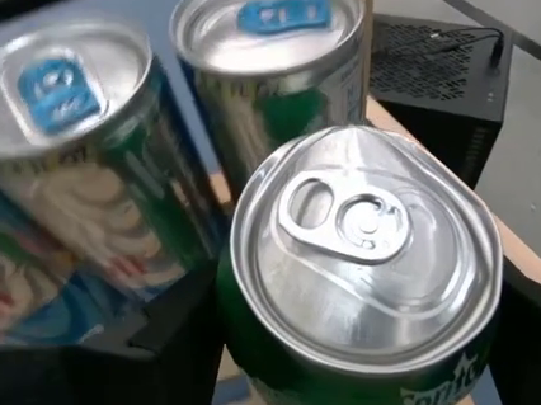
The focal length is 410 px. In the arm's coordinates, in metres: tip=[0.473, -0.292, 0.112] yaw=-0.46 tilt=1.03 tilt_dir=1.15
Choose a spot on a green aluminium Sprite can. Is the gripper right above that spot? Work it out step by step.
Green aluminium Sprite can: at (365, 297)
Where the gripper would land: (353, 279)
Gap right in the picture: about 0.000 m
Gap up in the picture: about -0.019 m
Picture right, in the arm's axes = (cos(yaw), sin(yaw)) = (cos(-0.46), sin(-0.46)) = (0.896, -0.444)
Picture up, in the arm's axes = (-sin(yaw), cos(yaw)) = (0.444, 0.896)
Move = gap right * picture right + gap up * picture up = 0.000 * (0.896, -0.444) + (-0.019) * (0.444, 0.896) = (-0.008, -0.017) m
Target = tip + move = (0.473, -0.292) + (-0.008, -0.017) = (0.465, -0.309) m
Distance to move = sqrt((-0.008)^2 + (-0.017)^2) = 0.019 m
Lined up (within 0.02 m)? 0.019 < 0.02, so yes
